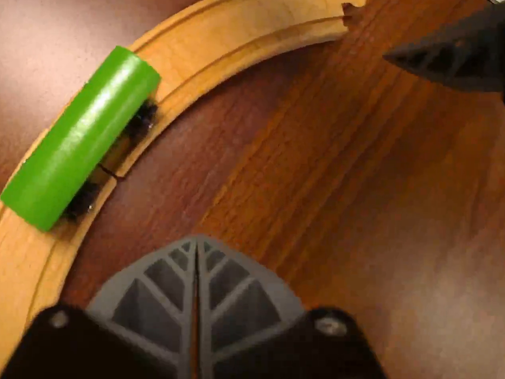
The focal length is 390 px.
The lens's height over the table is 7.3 inches.
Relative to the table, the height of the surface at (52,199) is 1.3 inches.
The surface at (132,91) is 1.3 inches above the table.
